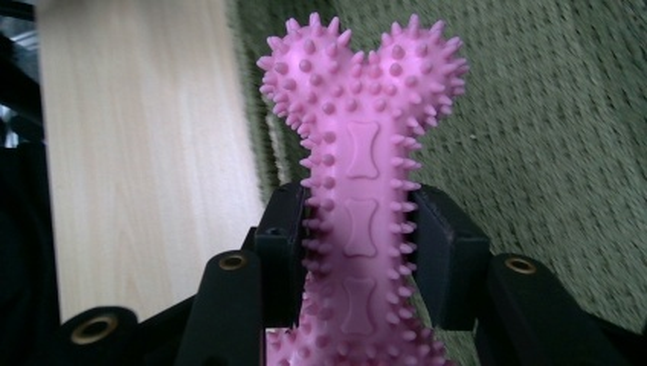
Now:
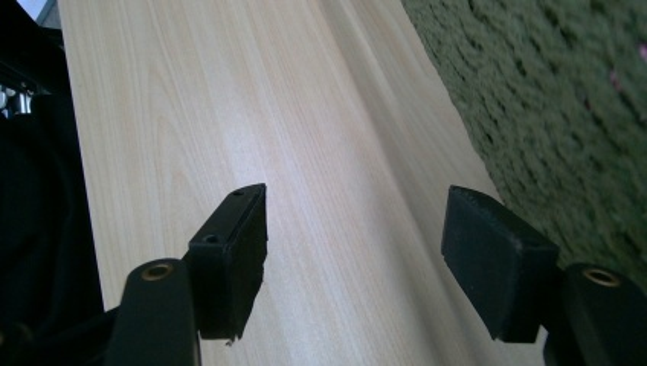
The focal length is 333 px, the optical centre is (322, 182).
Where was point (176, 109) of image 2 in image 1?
[134, 227]
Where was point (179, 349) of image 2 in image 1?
on the gripper
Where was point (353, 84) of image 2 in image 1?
hidden
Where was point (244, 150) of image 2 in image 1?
[181, 274]
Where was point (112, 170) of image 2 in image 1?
[81, 266]
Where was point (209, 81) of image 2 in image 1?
[161, 211]
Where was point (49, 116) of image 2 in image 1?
[29, 171]
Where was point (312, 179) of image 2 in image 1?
hidden
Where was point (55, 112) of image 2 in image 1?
[35, 167]
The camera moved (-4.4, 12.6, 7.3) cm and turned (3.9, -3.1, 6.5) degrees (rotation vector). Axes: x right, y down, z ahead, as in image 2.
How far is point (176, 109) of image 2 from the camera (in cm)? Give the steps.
Match in image 1: (134, 227)
Lens distortion: small
Without the rotation = (134, 227) rotated by (-3.9, 3.1, -6.5) degrees = (162, 268)
Disparity in y = 268 - 109 = 159 px
Pixels from centre = 268 - 182 = 86 px
Depth = (focal length * move down - pixels from centre * move ahead) / disparity = (333 * 12.6 - 86 * 7.3) / 159 = (4195.8 - 627.8) / 159 = 3568 / 159 = 22.4 cm
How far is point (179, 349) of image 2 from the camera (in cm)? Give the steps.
Match in image 1: it moves with the camera, so can't triangulate
Depth by eye: about 5.0 cm
